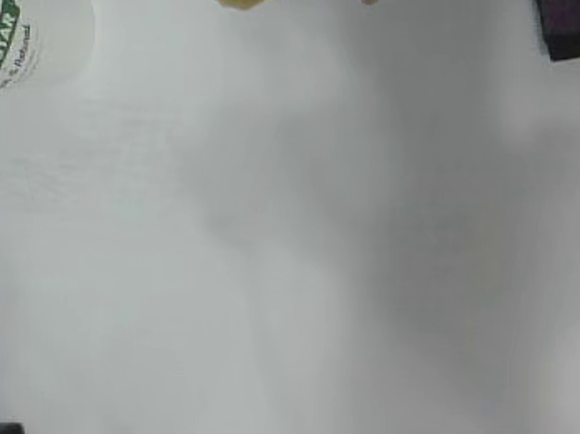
- What is the depth value of the spot at pixel x=468, y=216? (in meters)
= 0.305
- Would you say the spot at pixel x=164, y=101 lies more than 0.9 meters from where the camera is?
= no
- Which has the lower depth value, the spot at pixel x=541, y=201 or the spot at pixel x=171, y=275?
= spot at pixel x=541, y=201
- Work out how far the spot at pixel x=269, y=120 is from the camera's viewpoint. (in meters)
= 0.353
- how far past the spot at pixel x=22, y=5 is the spot at pixel x=35, y=388, depth-wise
(in meters)
= 0.086
